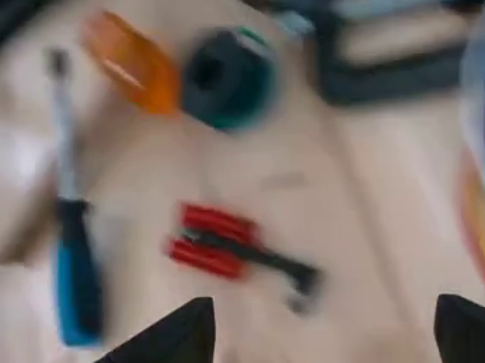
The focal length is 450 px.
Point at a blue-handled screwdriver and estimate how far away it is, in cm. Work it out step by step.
Location: (77, 278)
Edge pixels: (59, 49), (83, 345)
Apparent span = √((83 - 59)² + (345 - 49)²) = 297 px
Real span ≈ 26.0 cm
Depth = focal length · real span / apparent span = 450 · 26.0 / 297 = 39.4 cm
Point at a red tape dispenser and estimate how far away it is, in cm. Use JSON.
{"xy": [215, 245], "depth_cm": 32.4}
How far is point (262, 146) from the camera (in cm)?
34.4
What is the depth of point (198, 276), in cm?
34.7
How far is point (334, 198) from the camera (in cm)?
30.9
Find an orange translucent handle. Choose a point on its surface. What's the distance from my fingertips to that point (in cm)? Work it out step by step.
Where the fingertips would meet: at (323, 319), depth ≈ 10.9 cm
Orange translucent handle: at (131, 58), depth ≈ 36.8 cm
Forward = object depth - fingertip depth = 36.8 - 10.9 = 25.9 cm
Right of the fingertips ≈ -13.2 cm
Down from the fingertips ≈ -16.8 cm
Total distance = √(forward² + right² + down²) = √(25.9² + (-13.2)² + (-16.8)²) = 33.6 cm
